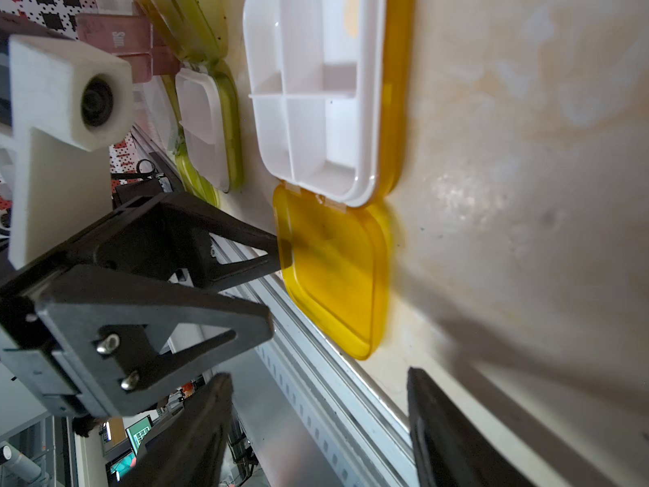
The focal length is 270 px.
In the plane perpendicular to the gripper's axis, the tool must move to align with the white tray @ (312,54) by 0.2 centimeters to the left and 9.8 centimeters up.
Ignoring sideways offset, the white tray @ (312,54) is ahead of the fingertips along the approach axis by 4.3 centimeters.
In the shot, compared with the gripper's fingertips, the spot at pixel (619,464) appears lower.
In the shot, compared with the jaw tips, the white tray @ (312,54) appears higher.
